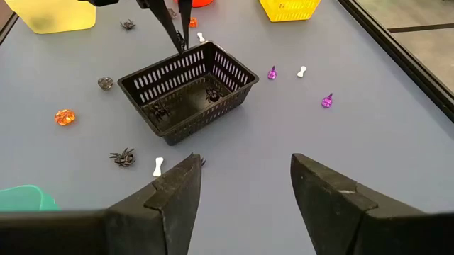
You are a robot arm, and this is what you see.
If this photo were rotated 180 degrees, would the white bone @ (x=157, y=166) end up left of centre? Answer: no
Which side of the black spider @ (x=122, y=156) would you tap to send it toward the middle of the picture, right or left? Answer: left
